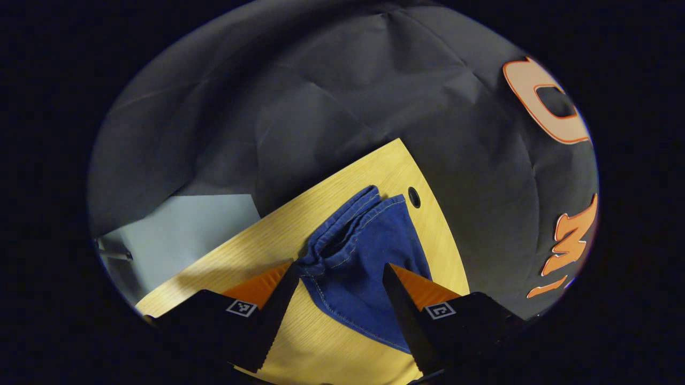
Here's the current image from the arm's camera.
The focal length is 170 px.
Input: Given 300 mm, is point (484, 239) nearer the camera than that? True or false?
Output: false
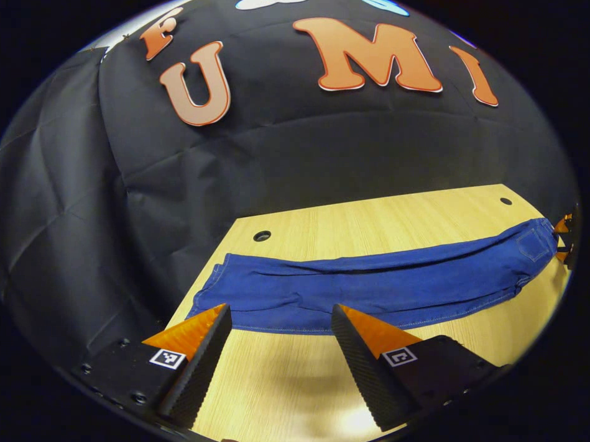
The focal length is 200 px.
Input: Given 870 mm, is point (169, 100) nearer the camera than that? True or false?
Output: true
